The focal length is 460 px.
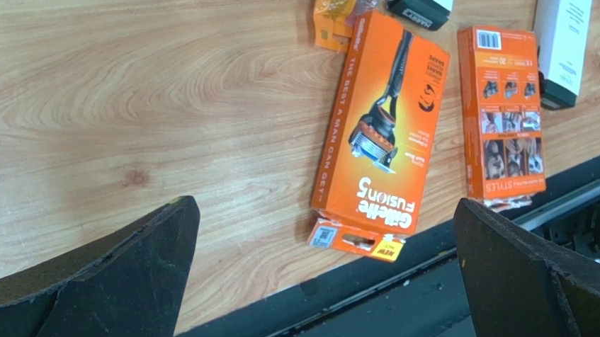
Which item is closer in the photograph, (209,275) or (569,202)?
(209,275)

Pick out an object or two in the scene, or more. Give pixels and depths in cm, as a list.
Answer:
- large carton (385,135): 39.0 cm

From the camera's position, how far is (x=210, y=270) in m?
0.349

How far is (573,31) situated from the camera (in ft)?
1.639

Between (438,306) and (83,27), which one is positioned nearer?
(83,27)

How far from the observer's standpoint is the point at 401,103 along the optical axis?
39.8 centimetres

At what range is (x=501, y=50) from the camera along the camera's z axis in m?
0.459

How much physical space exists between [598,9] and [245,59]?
51.1cm

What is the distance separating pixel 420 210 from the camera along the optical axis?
43.9cm

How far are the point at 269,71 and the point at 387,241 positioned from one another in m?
0.179

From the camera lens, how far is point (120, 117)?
320 mm

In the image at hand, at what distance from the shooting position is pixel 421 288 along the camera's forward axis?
0.437m

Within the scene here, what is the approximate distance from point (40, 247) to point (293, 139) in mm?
192

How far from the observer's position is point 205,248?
0.347 m

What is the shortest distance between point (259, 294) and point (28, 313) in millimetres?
307

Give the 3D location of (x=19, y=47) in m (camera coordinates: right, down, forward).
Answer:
(-0.175, -0.076, 0.294)

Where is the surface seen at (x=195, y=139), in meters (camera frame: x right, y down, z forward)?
(-0.077, -0.021, 0.343)

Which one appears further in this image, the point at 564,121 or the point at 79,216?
the point at 564,121
